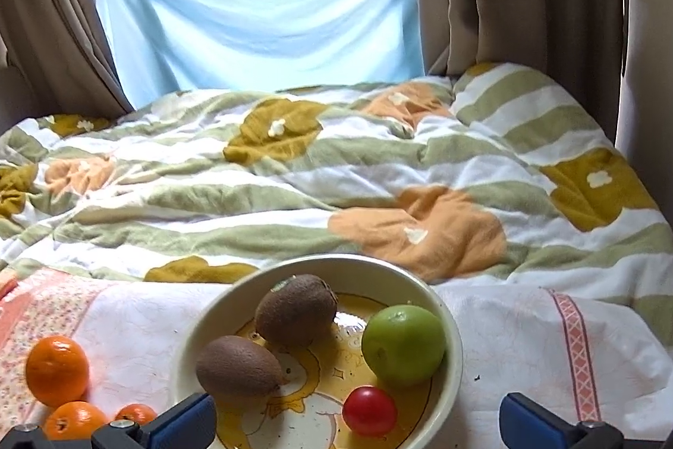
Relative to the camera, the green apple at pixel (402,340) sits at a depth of 27 cm.
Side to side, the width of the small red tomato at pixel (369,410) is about 3 cm.
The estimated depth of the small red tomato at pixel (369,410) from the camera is 26 cm.
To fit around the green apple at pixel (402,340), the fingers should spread 5 cm.
